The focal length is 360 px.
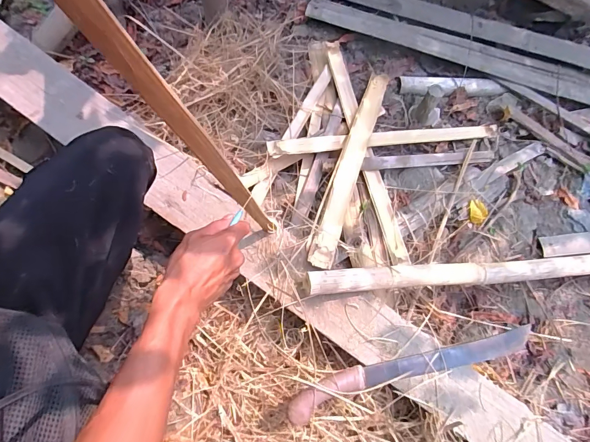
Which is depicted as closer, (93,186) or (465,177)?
(93,186)

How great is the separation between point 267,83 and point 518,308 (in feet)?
2.41

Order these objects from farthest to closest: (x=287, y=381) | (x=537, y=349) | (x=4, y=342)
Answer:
(x=537, y=349), (x=287, y=381), (x=4, y=342)

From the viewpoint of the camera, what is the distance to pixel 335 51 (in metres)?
0.86

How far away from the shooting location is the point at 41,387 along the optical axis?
31.2 centimetres

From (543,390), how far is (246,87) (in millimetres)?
861

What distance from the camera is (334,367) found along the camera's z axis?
63.0 centimetres

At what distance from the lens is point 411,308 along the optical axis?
2.306 ft

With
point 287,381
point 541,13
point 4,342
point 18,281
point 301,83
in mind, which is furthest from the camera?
point 541,13

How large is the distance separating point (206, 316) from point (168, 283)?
0.34 metres

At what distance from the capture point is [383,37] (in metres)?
0.92

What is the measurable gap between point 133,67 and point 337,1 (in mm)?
890

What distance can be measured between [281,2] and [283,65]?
22.2 centimetres

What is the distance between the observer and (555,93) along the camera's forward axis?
0.90 m

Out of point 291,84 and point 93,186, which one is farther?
point 291,84

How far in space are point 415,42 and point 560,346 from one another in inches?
29.75

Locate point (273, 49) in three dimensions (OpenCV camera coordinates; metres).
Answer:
(-0.051, -0.405, 0.844)

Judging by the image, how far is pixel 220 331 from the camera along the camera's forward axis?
2.198ft

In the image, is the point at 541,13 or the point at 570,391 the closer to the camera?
the point at 570,391

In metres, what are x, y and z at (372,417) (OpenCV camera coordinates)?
(0.132, 0.337, 0.613)

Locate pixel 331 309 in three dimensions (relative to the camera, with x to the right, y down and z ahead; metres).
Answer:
(0.059, 0.145, 0.589)

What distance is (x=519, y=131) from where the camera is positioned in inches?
34.24

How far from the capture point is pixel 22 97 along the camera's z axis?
0.66 meters
